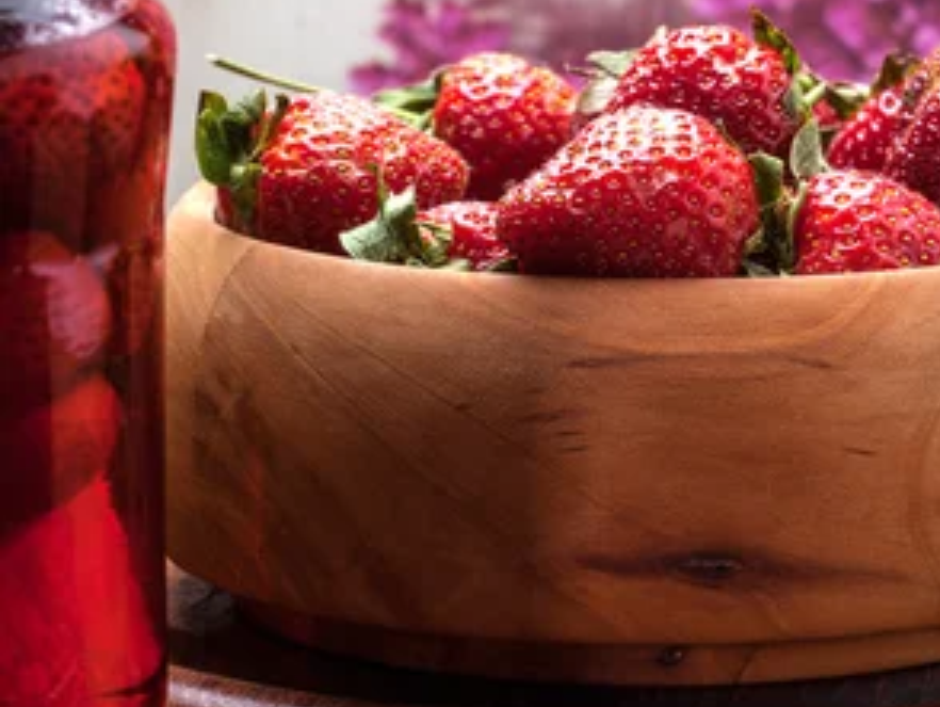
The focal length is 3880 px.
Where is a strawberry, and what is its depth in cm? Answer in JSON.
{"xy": [314, 164], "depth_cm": 66.5}
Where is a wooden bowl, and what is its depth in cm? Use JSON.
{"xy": [660, 455], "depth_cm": 62.3}
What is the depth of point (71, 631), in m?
0.550
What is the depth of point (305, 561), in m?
0.642
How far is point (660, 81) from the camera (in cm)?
67.9
